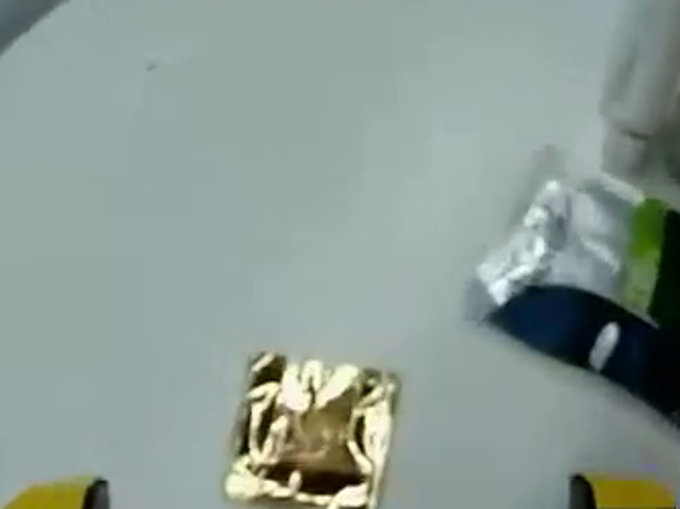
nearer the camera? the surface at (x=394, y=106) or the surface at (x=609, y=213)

the surface at (x=609, y=213)

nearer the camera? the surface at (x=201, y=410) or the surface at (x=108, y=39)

the surface at (x=201, y=410)

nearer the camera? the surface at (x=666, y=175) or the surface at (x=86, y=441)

the surface at (x=86, y=441)

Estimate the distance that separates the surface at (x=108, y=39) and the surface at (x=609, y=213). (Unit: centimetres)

approx. 52.7 centimeters

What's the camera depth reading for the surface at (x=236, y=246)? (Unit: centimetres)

approx. 21.3 centimeters

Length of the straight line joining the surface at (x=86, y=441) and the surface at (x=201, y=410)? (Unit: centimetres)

approx. 6.7 centimeters

